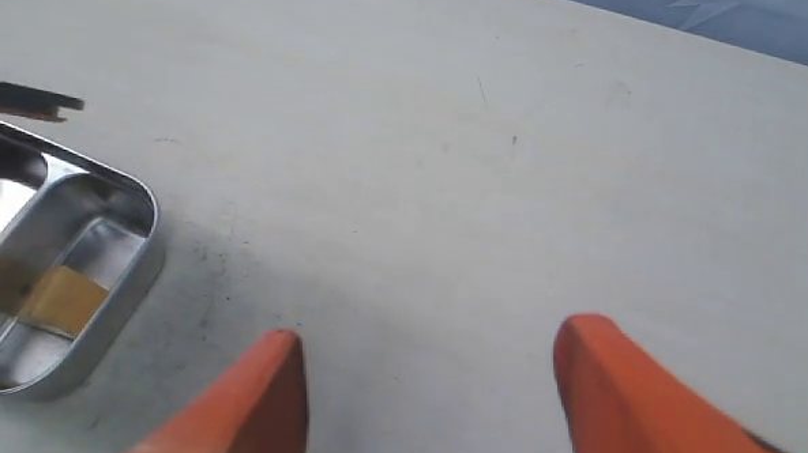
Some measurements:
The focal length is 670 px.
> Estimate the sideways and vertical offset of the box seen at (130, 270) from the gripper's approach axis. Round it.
Shift 18 cm to the left and 11 cm down.
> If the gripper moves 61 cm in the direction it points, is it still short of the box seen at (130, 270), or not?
no
